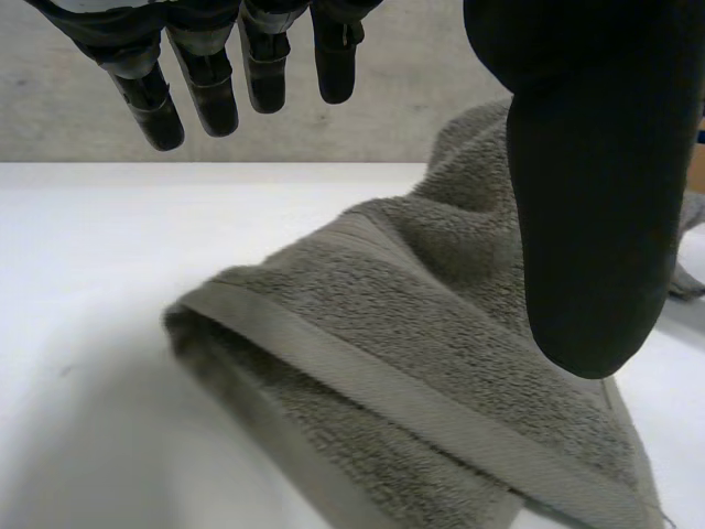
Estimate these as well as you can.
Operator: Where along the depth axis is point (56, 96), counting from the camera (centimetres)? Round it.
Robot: 57
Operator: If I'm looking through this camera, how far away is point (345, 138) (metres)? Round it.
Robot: 0.79
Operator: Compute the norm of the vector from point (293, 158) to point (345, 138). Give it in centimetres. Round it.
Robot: 11
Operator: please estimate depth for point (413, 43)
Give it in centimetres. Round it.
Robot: 78
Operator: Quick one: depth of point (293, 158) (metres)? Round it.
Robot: 0.75
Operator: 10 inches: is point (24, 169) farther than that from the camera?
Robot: Yes.
